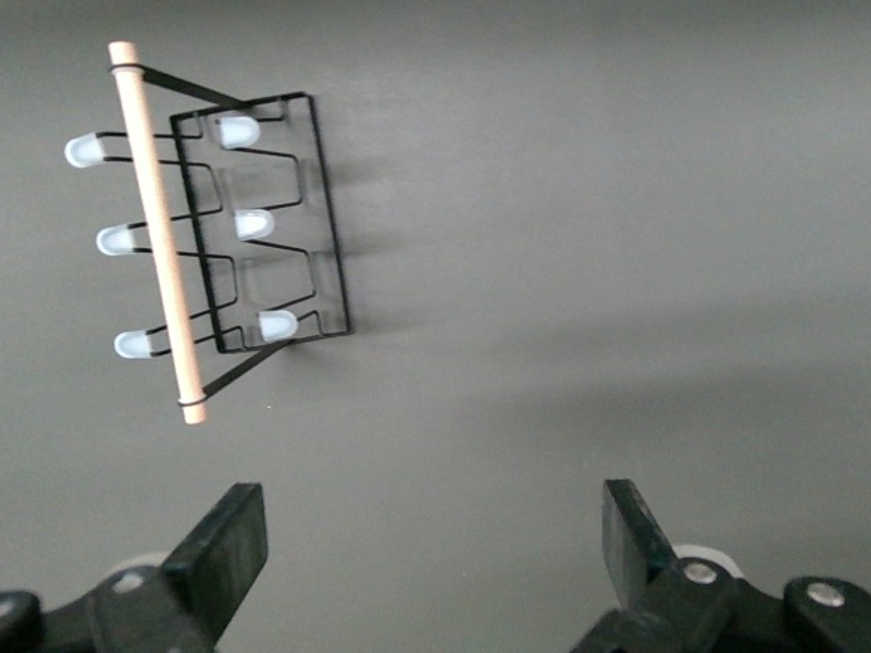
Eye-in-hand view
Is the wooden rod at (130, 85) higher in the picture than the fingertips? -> yes
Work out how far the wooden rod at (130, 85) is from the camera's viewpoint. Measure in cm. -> 34.7
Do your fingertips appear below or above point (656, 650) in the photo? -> above
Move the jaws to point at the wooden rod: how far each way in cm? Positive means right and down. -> -19.7, -17.5
